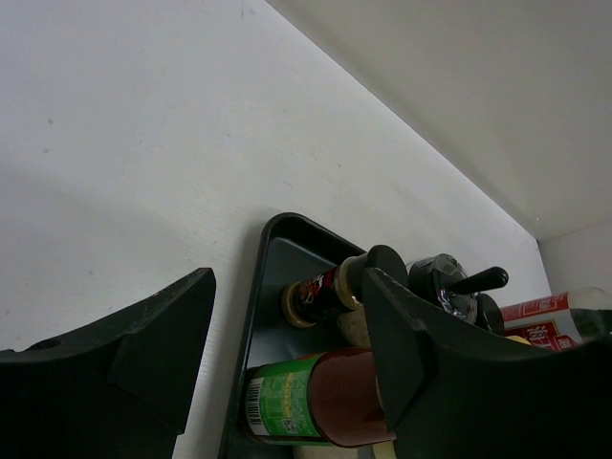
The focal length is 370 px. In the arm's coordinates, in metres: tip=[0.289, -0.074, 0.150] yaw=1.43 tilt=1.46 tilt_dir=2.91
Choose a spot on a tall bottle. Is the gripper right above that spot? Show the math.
Tall bottle: pixel (557, 322)
Where the gripper would land: (155, 347)
Gap right in the image ≈ 0.298 m
Gap up in the image ≈ 0.039 m
Image right, in the arm's axes = (cos(yaw), sin(yaw)) = (cos(1.43), sin(1.43)) = (0.140, 0.990)
Image up, in the arm's axes = (-sin(yaw), cos(yaw)) = (-0.990, 0.140)
Move = gap right × image right + gap up × image up = 0.298 × (0.140, 0.990) + 0.039 × (-0.990, 0.140) = (0.003, 0.300) m
Target = tip + move = (0.289, -0.074) + (0.003, 0.300) = (0.292, 0.226) m
Length of the move = √(0.003² + 0.300²) = 0.300 m
Lined up (within 0.02 m)? 0.300 ≥ 0.02, so no
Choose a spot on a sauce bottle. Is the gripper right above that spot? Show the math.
Sauce bottle: pixel (313, 399)
Where the gripper would land: (155, 347)
Gap right in the image ≈ 0.062 m
Gap up in the image ≈ -0.035 m
Image right, in the arm's axes = (cos(yaw), sin(yaw)) = (cos(1.43), sin(1.43)) = (0.140, 0.990)
Image up, in the arm's axes = (-sin(yaw), cos(yaw)) = (-0.990, 0.140)
Move = gap right × image right + gap up × image up = 0.062 × (0.140, 0.990) + (-0.035) × (-0.990, 0.140) = (0.043, 0.056) m
Target = tip + move = (0.289, -0.074) + (0.043, 0.056) = (0.332, -0.018) m
Length of the move = √(0.043² + 0.056²) = 0.071 m
Lined up (within 0.02 m)? 0.071 ≥ 0.02, so no
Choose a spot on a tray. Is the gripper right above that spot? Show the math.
Tray: pixel (298, 249)
Where the gripper would land: (155, 347)
Gap right in the image ≈ 0.115 m
Gap up in the image ≈ 0.110 m
Image right, in the arm's axes = (cos(yaw), sin(yaw)) = (cos(1.43), sin(1.43)) = (0.140, 0.990)
Image up, in the arm's axes = (-sin(yaw), cos(yaw)) = (-0.990, 0.140)
Move = gap right × image right + gap up × image up = 0.115 × (0.140, 0.990) + 0.110 × (-0.990, 0.140) = (-0.093, 0.129) m
Target = tip + move = (0.289, -0.074) + (-0.093, 0.129) = (0.196, 0.055) m
Length of the move = √((-0.093)² + 0.129²) = 0.159 m
Lined up (within 0.02 m)? 0.159 ≥ 0.02, so no
